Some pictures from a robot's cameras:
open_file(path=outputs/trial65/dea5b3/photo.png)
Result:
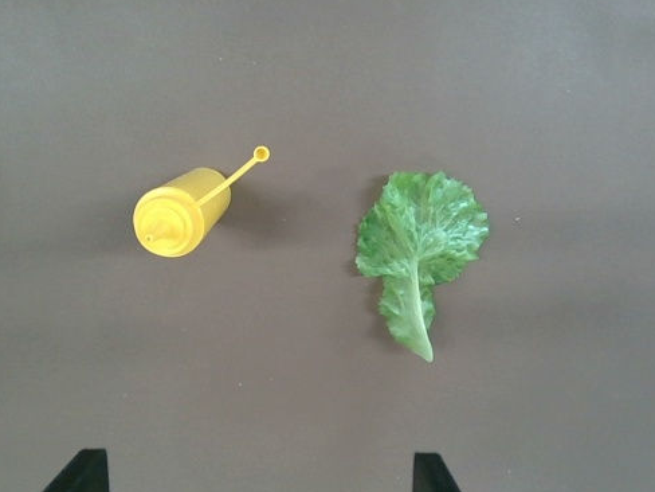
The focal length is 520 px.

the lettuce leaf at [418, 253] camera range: 47 centimetres
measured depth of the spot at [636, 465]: 57 centimetres
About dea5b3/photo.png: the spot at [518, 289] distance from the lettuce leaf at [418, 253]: 12 centimetres
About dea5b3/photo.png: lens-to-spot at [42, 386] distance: 51 centimetres
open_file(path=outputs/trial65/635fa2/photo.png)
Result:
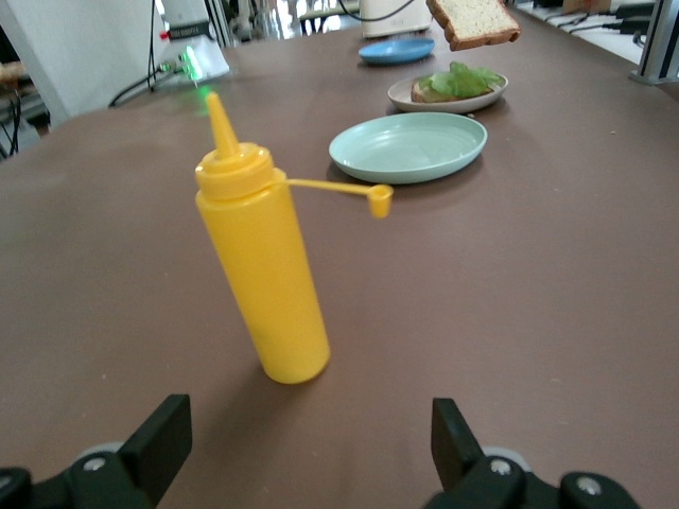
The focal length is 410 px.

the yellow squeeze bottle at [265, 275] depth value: 22 centimetres
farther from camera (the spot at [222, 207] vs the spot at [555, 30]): The spot at [555, 30]
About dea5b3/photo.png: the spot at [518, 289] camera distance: 51 centimetres
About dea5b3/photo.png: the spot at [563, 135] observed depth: 48 centimetres
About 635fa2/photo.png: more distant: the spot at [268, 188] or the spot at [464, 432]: The spot at [268, 188]
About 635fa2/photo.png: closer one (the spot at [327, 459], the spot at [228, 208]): The spot at [228, 208]
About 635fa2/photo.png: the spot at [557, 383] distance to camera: 24 centimetres
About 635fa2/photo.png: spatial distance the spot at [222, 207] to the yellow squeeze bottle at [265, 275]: 4 centimetres
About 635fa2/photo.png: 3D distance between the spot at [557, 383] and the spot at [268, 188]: 20 centimetres
